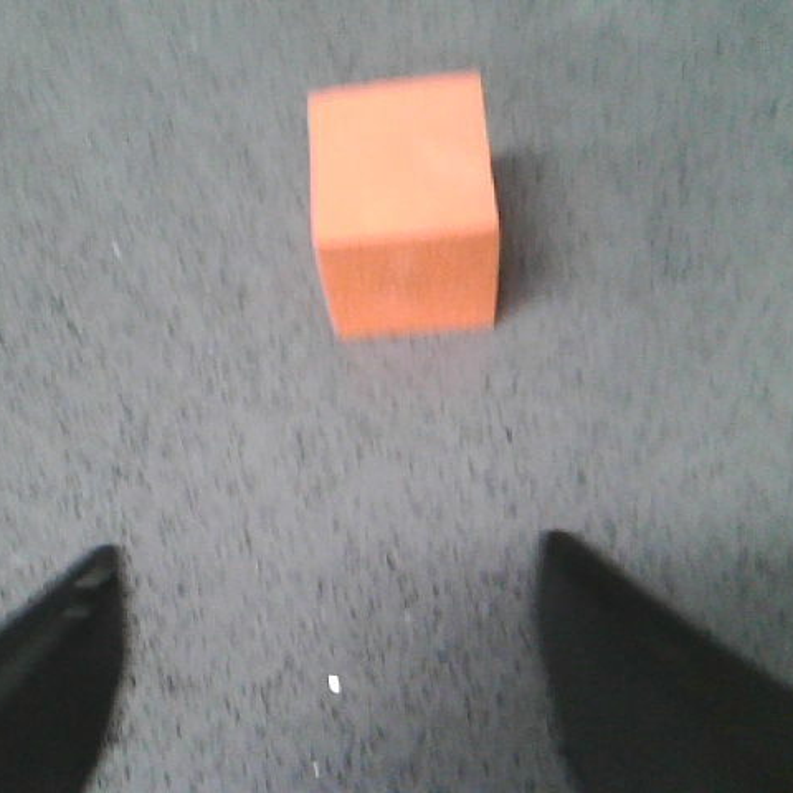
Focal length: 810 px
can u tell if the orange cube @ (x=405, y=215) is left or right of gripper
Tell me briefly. Measured against the claw, the orange cube @ (x=405, y=215) lies right.
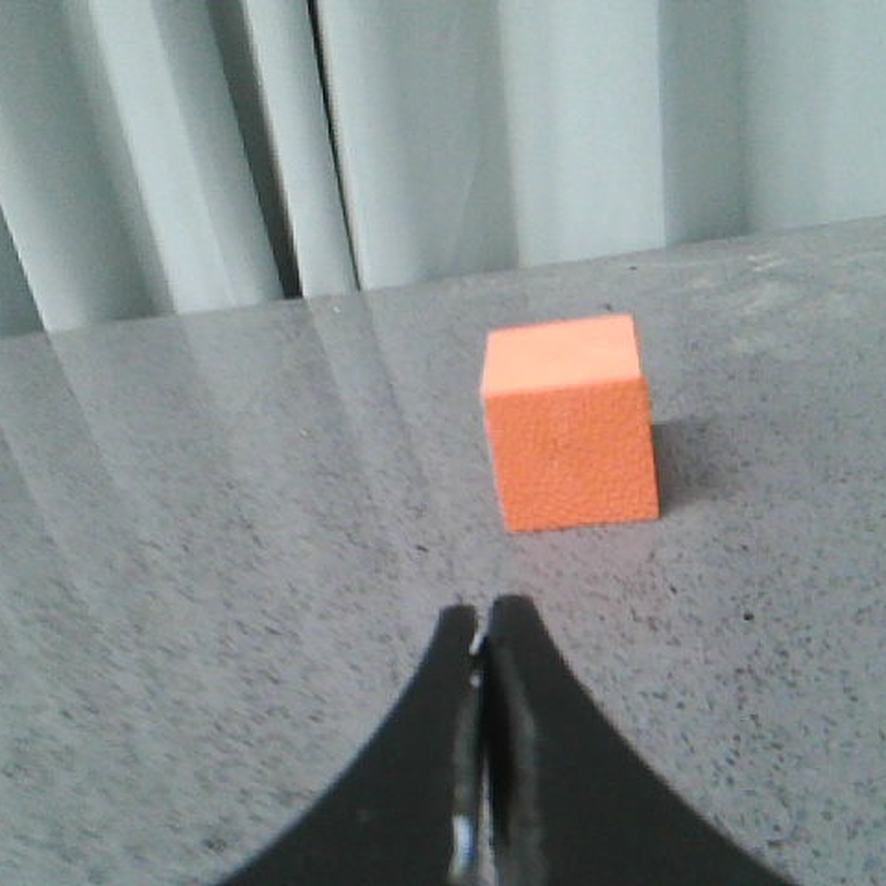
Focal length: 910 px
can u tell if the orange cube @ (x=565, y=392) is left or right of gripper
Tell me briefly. Measured against the claw, the orange cube @ (x=565, y=392) lies right.
